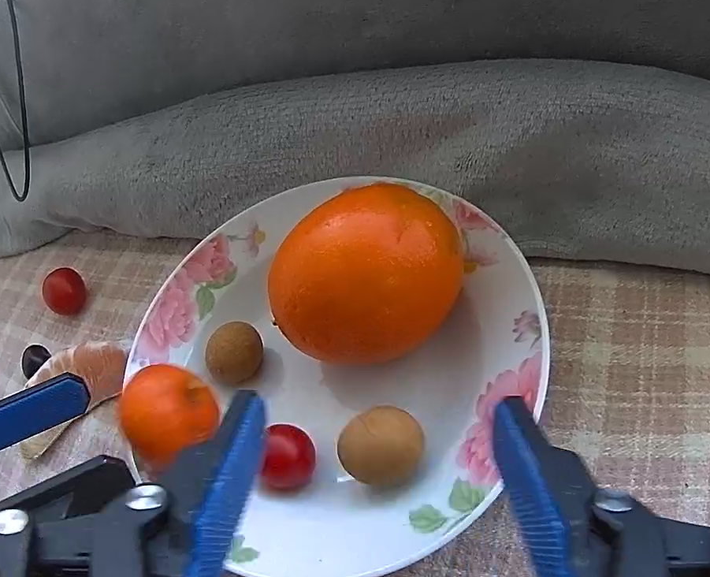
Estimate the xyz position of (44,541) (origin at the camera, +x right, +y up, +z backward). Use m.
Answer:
(-0.056, -0.045, -0.065)

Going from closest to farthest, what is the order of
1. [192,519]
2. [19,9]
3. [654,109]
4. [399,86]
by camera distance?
1. [192,519]
2. [654,109]
3. [399,86]
4. [19,9]

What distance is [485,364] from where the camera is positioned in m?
0.17

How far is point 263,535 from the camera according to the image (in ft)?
0.51

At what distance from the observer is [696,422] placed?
15.0 cm

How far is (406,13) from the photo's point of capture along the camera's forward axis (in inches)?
7.28

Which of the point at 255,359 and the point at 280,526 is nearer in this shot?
the point at 280,526

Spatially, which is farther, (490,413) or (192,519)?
(490,413)

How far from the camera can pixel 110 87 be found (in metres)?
0.26

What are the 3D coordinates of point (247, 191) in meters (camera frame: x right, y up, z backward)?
(-0.056, 0.050, -0.244)

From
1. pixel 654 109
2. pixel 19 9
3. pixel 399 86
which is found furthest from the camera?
pixel 19 9

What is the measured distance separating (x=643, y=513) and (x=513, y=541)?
97 mm

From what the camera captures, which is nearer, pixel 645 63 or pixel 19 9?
pixel 645 63

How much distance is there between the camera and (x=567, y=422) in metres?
0.17

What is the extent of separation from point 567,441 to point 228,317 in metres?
0.16

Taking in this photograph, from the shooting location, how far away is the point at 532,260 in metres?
0.22

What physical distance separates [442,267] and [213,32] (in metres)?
0.17

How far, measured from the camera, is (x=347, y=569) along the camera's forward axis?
0.438 ft

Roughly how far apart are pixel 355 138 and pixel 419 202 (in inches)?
2.60

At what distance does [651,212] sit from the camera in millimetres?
172

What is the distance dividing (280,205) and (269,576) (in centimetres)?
16.8

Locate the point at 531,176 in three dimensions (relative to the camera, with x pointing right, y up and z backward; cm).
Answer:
(7.5, 4.8, -19.3)

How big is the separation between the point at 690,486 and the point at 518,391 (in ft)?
0.27
